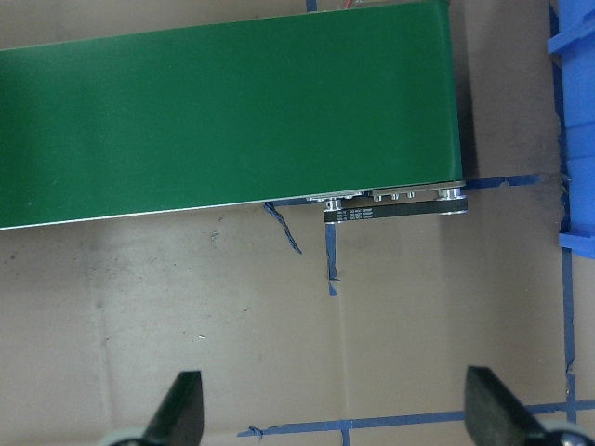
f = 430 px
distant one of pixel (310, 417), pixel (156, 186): pixel (310, 417)
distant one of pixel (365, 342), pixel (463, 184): pixel (365, 342)
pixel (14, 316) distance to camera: 45 cm
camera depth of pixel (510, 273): 43 cm
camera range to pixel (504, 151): 43 cm
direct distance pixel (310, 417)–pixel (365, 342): 10 cm
